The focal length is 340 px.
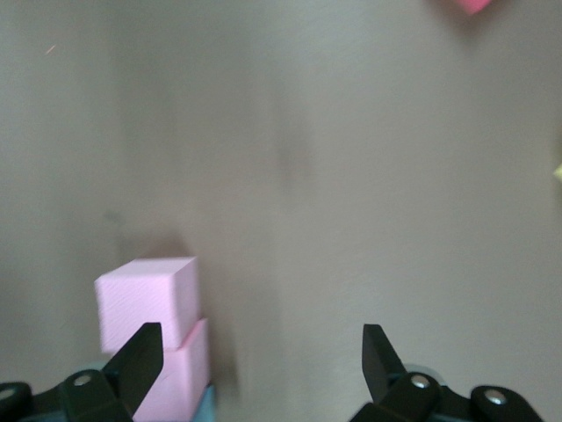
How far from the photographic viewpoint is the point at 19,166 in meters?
0.315

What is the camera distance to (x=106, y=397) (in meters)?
0.092

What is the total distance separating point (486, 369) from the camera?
32.1 centimetres

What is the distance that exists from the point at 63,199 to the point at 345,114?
273 millimetres

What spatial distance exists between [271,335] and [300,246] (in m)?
0.090

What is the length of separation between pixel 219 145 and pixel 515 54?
0.275 metres

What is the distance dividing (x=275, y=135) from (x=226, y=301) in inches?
6.34

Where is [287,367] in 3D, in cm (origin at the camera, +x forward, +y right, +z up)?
(32.6, 0.4, -14.7)

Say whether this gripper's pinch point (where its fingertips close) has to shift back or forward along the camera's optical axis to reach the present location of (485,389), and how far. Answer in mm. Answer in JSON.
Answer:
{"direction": "back", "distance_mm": 65}

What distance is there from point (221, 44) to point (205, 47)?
15 mm

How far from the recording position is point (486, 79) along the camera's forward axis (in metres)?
0.299

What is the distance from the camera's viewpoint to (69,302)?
325mm

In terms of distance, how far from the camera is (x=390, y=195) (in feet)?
1.016

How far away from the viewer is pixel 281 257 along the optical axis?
0.317 metres

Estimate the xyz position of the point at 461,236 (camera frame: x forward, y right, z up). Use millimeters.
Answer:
(311, 163, -20)

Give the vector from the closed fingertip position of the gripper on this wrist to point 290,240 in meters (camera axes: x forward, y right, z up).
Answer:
(0.151, 0.016, 0.038)

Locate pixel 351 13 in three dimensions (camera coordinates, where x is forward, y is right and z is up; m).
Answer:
(0.297, 0.060, 0.177)

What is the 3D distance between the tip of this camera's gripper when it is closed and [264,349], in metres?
0.174

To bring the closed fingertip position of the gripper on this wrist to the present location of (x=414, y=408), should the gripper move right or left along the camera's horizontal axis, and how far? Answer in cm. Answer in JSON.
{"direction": "right", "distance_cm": 4.5}

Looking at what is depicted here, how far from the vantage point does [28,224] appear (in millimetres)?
320

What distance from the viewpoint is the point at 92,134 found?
12.25 inches

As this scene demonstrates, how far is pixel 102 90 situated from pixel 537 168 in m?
0.402
